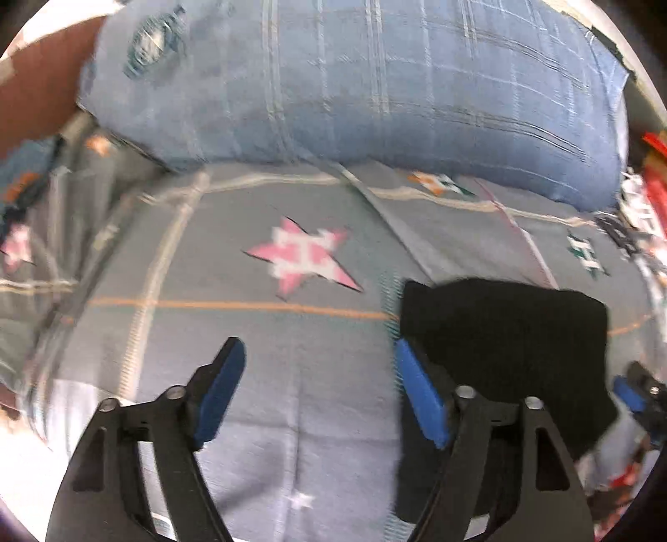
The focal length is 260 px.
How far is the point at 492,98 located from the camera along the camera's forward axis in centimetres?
26.4

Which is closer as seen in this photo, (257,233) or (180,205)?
(257,233)

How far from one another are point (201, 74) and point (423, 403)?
1.610ft

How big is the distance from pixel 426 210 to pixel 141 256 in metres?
0.35

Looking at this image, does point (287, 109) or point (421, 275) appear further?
point (287, 109)

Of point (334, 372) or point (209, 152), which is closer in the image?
point (334, 372)

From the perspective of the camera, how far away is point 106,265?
26.4cm

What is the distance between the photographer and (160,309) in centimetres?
21.6

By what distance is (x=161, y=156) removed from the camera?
0.38 metres

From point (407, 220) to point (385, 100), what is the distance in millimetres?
202

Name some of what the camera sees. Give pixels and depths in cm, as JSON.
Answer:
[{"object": "pink star", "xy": [303, 254], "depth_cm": 24.2}, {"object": "pants", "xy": [500, 333], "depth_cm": 16.6}]

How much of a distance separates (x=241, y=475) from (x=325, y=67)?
1.545ft

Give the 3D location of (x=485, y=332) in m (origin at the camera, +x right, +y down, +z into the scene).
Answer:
(0.130, 0.047, 0.169)

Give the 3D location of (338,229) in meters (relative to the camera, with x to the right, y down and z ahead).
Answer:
(0.018, -0.045, 0.259)

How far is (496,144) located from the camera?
1.012 ft

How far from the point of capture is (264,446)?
5.71 inches

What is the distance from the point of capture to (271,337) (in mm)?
194

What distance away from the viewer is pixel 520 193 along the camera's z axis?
32.3 centimetres
